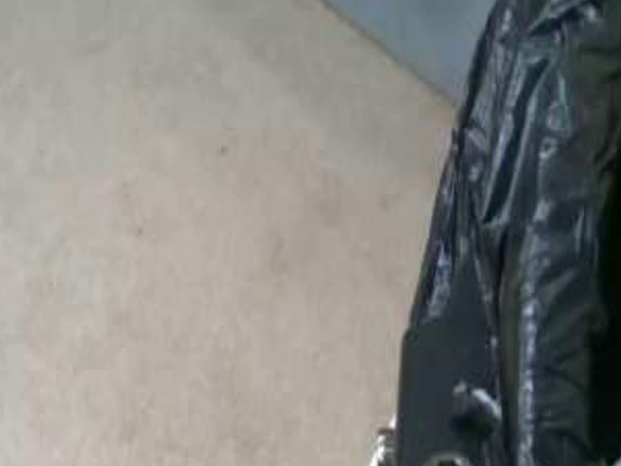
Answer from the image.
What distance is the crinkled bag at (543, 272) from the camera at in millimeters? A rough figure will do.
about 107 mm

From the camera, how far is pixel (579, 176) in millimeters? A rough figure will do.
about 112 mm

What's the depth to pixel (517, 143) in millimeters? A rough figure will do.
about 127 mm

i need the depth for pixel (149, 462)
I need it in millimeters. A rough figure will do.
about 595 mm

which of pixel (298, 83) and pixel (349, 408) does the camera see from farther away
pixel (298, 83)

Give me the range from the camera to pixel (514, 84). I need it in millimeters. A rough figure will do.
about 130 mm

